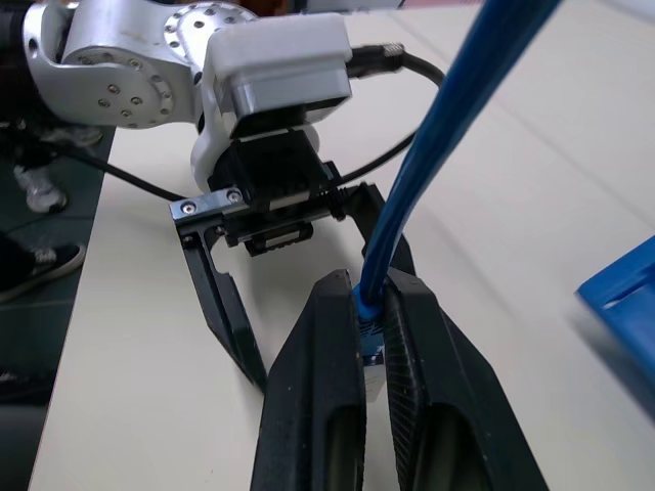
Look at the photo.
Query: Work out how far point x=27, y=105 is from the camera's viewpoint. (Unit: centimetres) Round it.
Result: 20 cm
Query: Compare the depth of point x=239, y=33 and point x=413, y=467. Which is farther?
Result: Point x=239, y=33
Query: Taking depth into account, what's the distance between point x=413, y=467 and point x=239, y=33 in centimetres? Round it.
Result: 12 cm
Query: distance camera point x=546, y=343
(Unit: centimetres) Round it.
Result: 21 cm
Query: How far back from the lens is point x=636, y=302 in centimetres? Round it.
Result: 19 cm
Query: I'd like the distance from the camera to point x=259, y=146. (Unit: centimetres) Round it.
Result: 16 cm
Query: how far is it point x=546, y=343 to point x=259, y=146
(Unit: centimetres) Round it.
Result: 18 cm
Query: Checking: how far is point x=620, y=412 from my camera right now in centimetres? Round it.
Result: 19 cm
